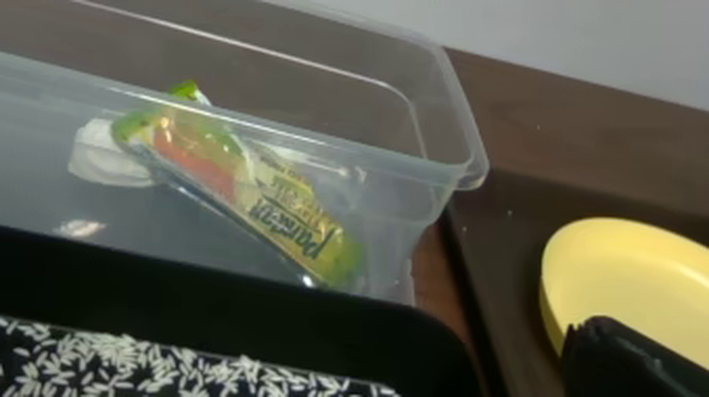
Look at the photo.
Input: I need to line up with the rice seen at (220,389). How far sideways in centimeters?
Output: Left 1.8 cm
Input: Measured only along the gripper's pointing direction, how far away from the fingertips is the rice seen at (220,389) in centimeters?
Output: 12.5 cm
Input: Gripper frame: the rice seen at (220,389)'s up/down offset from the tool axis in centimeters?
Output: Down 14.5 cm
